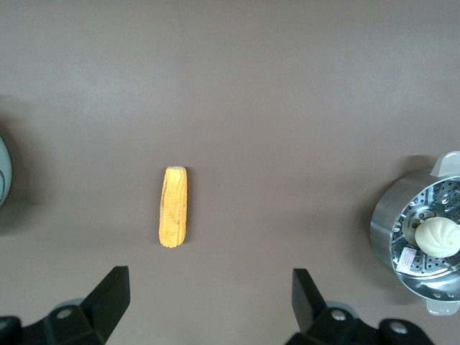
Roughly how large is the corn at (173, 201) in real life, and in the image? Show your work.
Actual size ≈ 15.6 cm
Edges: (171, 247), (175, 167)
Apparent size = √((175 - 171)² + (247 - 167)²) = 80 px
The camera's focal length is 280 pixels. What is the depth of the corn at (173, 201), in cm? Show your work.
Depth = focal length × actual size / apparent size = 280 × 15.6 / 80 = 54.6 cm
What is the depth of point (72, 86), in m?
0.516
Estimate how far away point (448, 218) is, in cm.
50.4
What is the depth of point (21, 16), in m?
0.495
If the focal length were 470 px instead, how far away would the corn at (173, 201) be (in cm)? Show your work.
Depth = focal length × actual size / apparent size = 470 × 15.6 / 80 = 91.7 cm
